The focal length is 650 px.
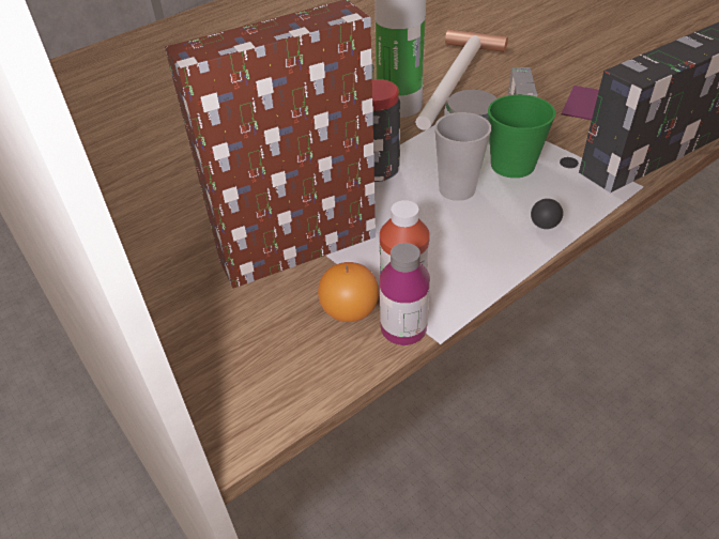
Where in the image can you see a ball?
(547, 214)

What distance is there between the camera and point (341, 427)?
173.7 centimetres

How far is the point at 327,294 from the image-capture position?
725 millimetres

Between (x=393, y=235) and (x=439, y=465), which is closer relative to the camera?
(x=393, y=235)

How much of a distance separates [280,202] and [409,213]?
15.2cm

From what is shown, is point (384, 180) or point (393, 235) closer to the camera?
point (393, 235)

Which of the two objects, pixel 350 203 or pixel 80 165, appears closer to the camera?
pixel 80 165

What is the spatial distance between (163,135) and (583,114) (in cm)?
67.9

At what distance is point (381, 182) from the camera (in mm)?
948

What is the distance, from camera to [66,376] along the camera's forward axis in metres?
1.88

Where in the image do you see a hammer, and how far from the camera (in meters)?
[458,68], 1.124 meters

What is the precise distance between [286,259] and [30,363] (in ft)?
4.80

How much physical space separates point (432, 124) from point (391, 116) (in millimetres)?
196

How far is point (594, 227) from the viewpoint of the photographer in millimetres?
864

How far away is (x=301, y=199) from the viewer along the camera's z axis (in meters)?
0.76

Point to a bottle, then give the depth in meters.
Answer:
(404, 296), 0.677 meters

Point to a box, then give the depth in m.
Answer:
(666,104), 0.850 m

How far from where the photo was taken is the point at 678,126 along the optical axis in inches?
35.54

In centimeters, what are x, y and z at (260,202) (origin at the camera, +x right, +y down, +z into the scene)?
(-11.3, -7.7, 73.8)

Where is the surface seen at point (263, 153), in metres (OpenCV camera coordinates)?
(-0.104, -0.126, 0.697)

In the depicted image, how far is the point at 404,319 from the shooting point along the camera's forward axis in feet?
2.30
